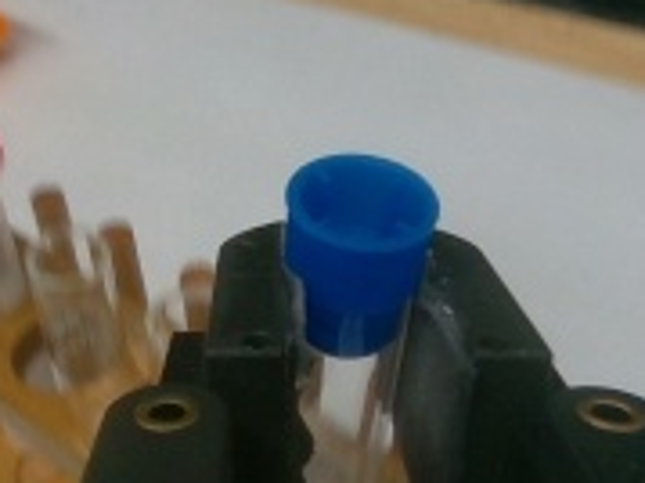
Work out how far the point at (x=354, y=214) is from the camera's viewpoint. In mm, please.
Somewhere near 78 millimetres.

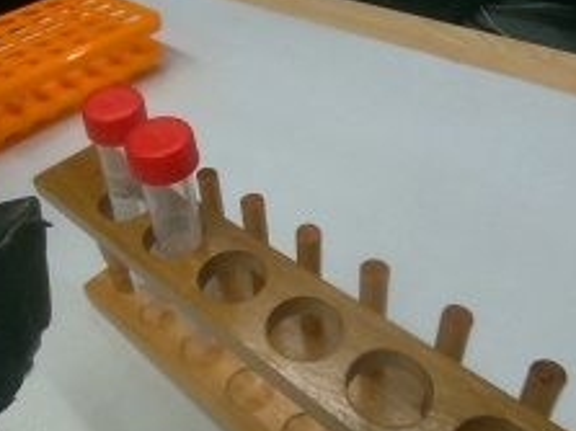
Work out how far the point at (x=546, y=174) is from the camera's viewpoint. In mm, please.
Somewhere near 334 millimetres.

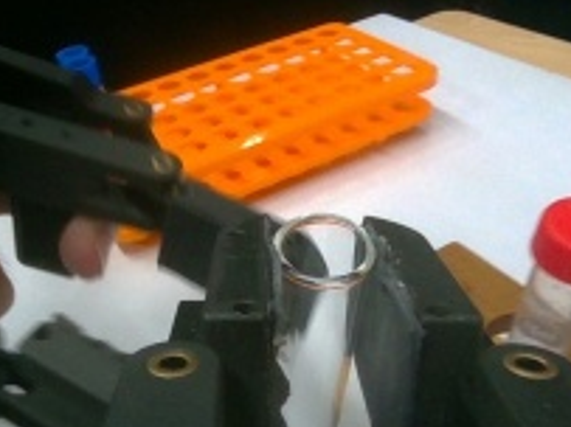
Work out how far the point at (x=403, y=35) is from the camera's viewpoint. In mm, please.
Somewhere near 588 millimetres.

